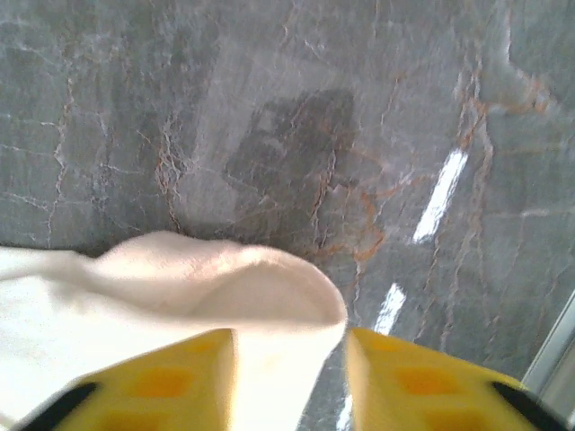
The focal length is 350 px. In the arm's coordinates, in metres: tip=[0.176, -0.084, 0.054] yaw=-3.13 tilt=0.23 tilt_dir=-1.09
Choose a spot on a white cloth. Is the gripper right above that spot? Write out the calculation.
White cloth: at (78, 314)
Spot straight below the gripper: (302, 282)
Gap right in the image ≈ -0.084 m
Gap up in the image ≈ -0.013 m
Image right, in the arm's axes = (cos(yaw), sin(yaw)) = (cos(-3.13), sin(-3.13)) = (-1.000, -0.012)
Image up, in the arm's axes = (-sin(yaw), cos(yaw)) = (0.012, -1.000)
Move = gap right * image right + gap up * image up = -0.084 * (-1.000, -0.012) + (-0.013) * (0.012, -1.000) = (0.084, 0.014) m
Target = tip + move = (0.176, -0.084) + (0.084, 0.014) = (0.260, -0.070) m
Length of the move = sqrt(0.084^2 + 0.014^2) = 0.085 m
Lined up (within 0.02 m)? 0.085 >= 0.02, so no
